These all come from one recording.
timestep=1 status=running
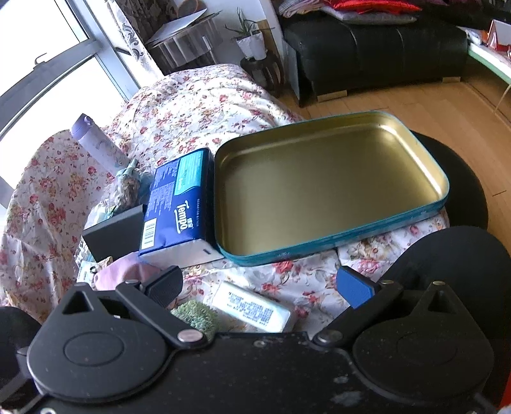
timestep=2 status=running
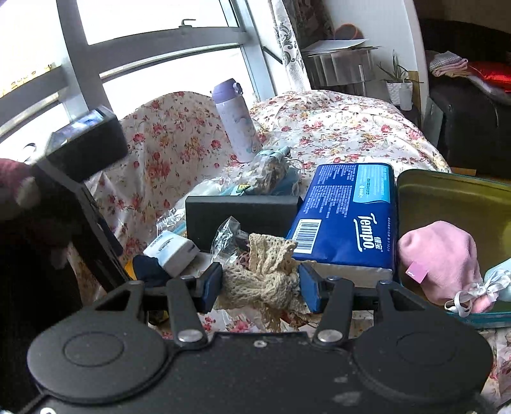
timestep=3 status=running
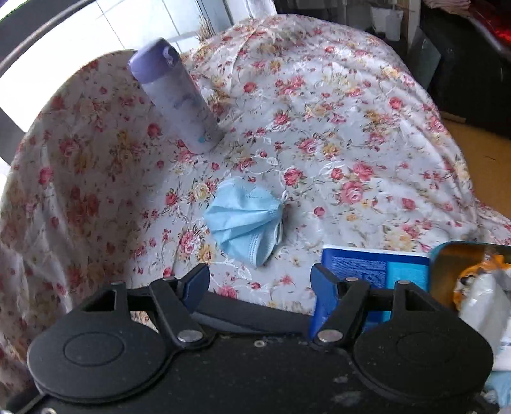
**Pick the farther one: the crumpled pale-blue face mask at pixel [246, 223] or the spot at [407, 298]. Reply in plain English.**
The crumpled pale-blue face mask at pixel [246, 223] is the farther one.

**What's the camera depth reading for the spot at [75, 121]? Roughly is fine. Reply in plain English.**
24 cm from the camera.

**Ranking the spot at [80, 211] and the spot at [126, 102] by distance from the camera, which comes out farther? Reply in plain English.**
The spot at [126, 102].

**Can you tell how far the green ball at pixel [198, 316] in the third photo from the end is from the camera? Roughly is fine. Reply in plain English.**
Depth: 21 cm.

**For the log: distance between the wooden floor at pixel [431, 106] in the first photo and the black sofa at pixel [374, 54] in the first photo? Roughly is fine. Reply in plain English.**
approx 36 cm

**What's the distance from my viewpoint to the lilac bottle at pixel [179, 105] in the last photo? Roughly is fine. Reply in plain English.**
That's 27 cm.

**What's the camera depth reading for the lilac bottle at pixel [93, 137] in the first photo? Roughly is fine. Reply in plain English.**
About 43 cm from the camera.

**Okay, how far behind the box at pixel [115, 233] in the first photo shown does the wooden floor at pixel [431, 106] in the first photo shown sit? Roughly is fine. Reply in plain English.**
Just about 52 cm.

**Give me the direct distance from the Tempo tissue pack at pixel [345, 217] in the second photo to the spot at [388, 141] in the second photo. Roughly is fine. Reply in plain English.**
Somewhere around 31 cm.

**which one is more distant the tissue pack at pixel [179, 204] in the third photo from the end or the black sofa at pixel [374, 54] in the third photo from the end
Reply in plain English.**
It would be the black sofa.

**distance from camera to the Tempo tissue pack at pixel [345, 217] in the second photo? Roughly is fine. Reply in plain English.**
Roughly 20 cm from the viewpoint.

